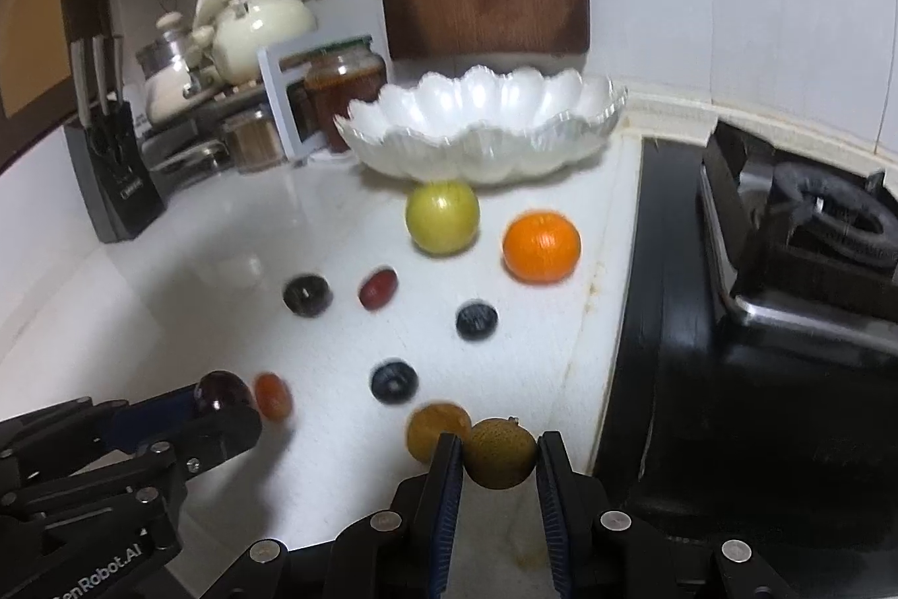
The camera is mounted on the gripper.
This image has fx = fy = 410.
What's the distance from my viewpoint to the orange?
around 21.5 centimetres

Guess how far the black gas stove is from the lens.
around 15.8 centimetres

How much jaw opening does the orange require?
around 4.4 centimetres

